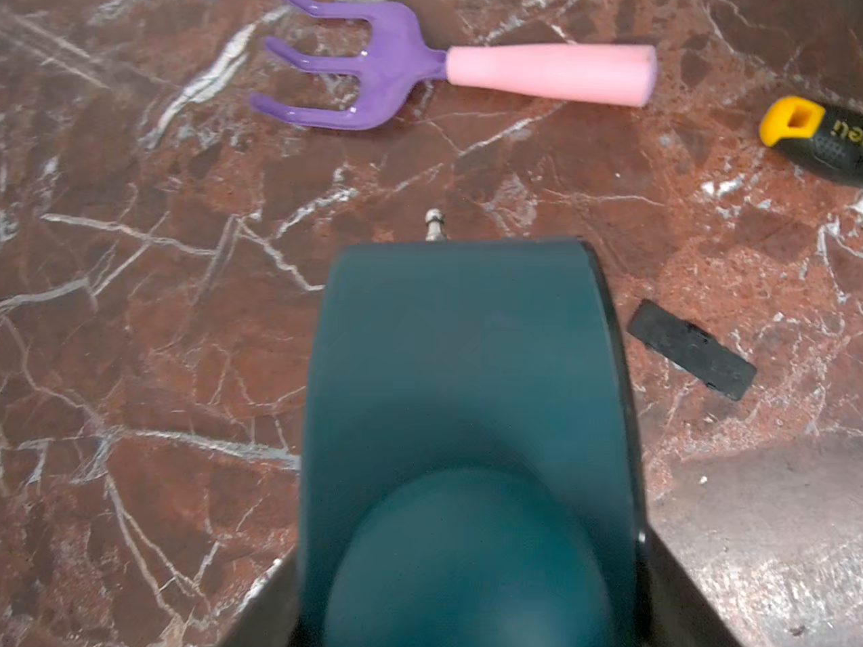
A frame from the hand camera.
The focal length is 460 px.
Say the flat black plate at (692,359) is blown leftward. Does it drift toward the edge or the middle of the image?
The middle.
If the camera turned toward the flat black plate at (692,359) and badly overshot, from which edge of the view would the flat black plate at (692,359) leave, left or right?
Left.
